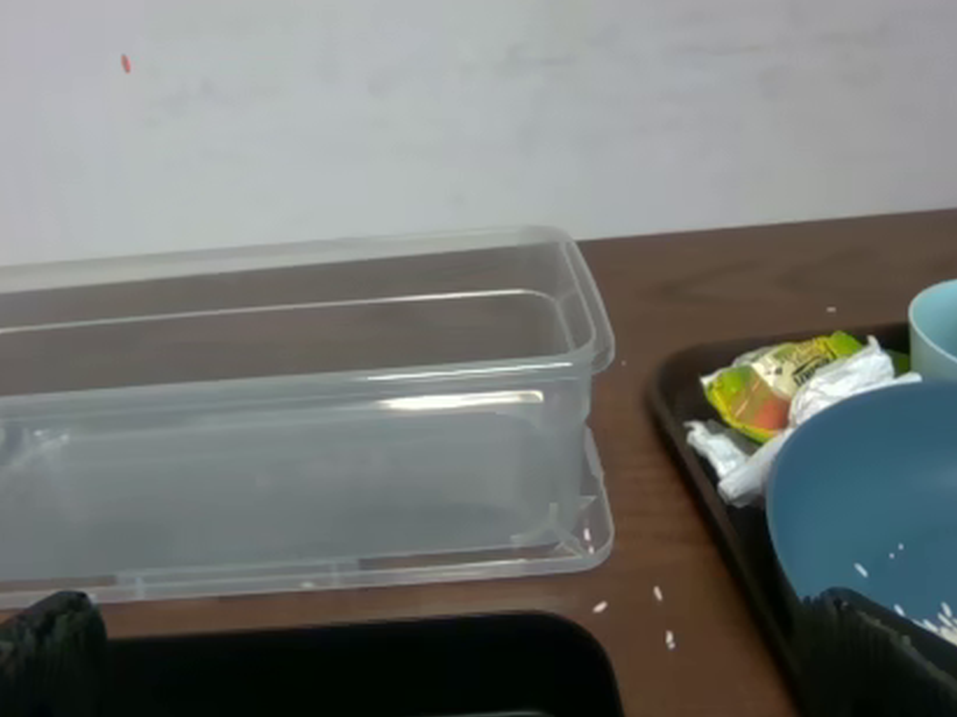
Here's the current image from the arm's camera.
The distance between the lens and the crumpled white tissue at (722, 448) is 13.5 inches.
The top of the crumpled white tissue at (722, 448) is 1.0 inches above the table.
